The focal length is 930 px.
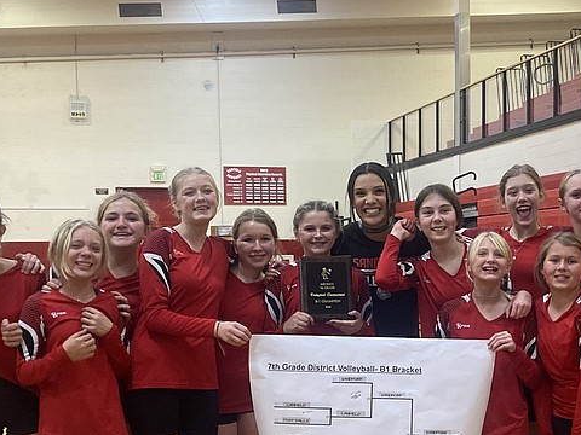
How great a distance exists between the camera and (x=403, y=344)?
334 cm

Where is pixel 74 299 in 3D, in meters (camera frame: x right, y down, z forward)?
(-0.75, 0.29, 3.27)

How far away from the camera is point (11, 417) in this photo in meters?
3.34

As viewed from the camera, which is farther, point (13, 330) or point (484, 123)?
point (484, 123)

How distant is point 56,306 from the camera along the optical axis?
3.23 meters

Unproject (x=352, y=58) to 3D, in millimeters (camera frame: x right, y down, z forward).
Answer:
(1301, -3221, 19316)

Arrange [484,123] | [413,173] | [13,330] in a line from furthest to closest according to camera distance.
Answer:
[413,173] → [484,123] → [13,330]

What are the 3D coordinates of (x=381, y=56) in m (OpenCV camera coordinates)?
(1.90, -3.28, 19.34)

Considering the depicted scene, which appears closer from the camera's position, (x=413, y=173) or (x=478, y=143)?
(x=478, y=143)

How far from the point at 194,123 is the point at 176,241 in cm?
1580

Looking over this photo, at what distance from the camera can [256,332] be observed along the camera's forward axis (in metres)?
3.63

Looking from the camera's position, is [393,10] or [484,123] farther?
[393,10]

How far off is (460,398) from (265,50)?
650 inches

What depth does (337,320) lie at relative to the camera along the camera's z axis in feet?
11.8

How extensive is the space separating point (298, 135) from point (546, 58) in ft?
22.0

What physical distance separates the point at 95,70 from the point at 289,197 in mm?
4622

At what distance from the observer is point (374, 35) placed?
19.3 m

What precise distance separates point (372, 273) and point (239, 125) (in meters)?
15.5

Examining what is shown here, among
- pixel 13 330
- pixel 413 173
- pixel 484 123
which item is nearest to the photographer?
pixel 13 330

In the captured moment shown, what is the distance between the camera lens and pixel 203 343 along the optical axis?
11.2 feet

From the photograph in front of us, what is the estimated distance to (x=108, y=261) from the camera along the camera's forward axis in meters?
3.47

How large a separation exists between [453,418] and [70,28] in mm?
16695

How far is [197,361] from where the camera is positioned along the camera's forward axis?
3.39 meters
